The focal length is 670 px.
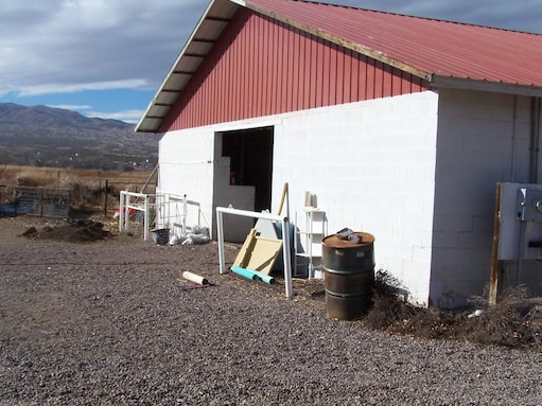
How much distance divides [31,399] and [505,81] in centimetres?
681

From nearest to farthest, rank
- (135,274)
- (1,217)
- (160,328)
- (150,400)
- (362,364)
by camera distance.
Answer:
(150,400), (362,364), (160,328), (135,274), (1,217)

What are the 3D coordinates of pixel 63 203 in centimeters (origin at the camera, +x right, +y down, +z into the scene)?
(-795, 0, 2541)

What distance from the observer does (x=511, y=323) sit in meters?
7.84

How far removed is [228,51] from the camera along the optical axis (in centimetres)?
1616

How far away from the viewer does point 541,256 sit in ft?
29.3

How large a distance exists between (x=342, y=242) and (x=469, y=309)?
1912 millimetres

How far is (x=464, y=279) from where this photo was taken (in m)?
9.16

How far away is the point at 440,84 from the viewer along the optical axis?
27.7 feet

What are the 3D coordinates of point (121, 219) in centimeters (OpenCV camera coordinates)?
(-454, 51, 2020)

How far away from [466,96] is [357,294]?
3.01m

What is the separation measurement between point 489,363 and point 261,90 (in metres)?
8.86

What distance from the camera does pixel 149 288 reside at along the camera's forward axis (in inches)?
423

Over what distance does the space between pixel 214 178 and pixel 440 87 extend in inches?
368

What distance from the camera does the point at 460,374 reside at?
21.3 feet

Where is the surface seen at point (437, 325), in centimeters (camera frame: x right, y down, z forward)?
(204, 151, 823)

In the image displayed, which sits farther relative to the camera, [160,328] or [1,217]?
[1,217]

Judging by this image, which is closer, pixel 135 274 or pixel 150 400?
pixel 150 400

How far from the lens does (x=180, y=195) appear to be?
737 inches

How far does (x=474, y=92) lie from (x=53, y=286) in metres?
7.10

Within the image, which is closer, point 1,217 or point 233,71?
point 233,71

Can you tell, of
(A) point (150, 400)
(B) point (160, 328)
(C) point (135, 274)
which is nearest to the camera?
(A) point (150, 400)

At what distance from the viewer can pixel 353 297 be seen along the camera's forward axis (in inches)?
345
